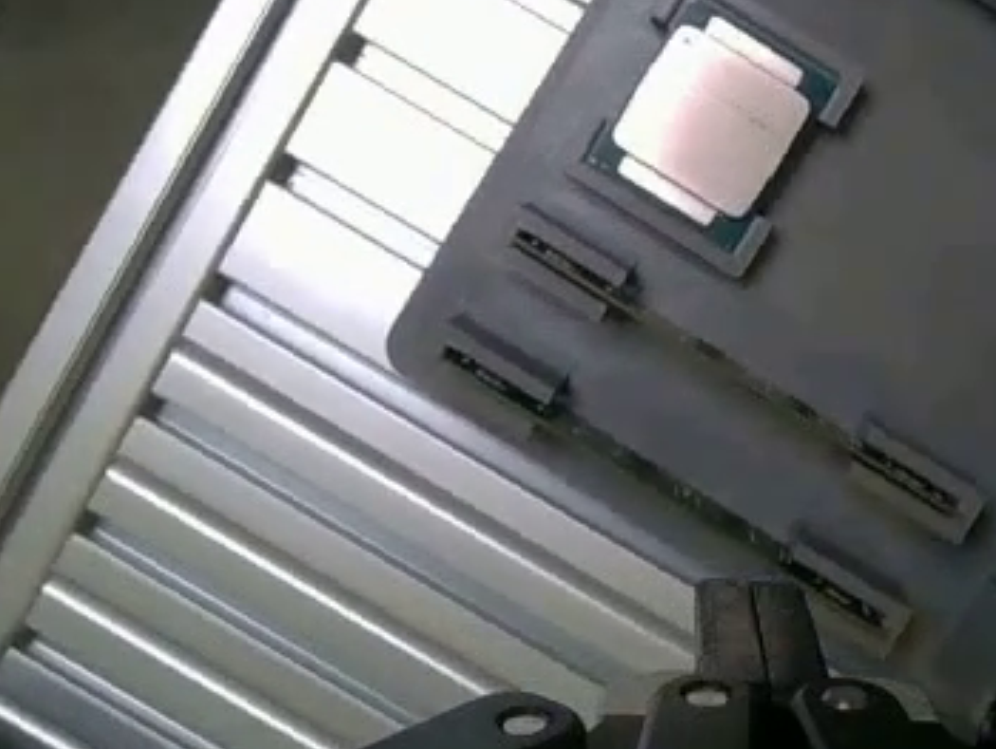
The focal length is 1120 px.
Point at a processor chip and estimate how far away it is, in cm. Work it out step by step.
Position in the image: (710, 121)
Edges: (646, 73), (785, 157)
Apparent span = √((785 - 646)² + (157 - 73)²) = 162 px
True span ≈ 4.3 cm
Distance = focal length × true span / apparent span = 1120 × 4.3 / 162 = 29.7 cm
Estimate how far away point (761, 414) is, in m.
0.312
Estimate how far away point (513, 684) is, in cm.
32.6
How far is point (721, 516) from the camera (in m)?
0.315
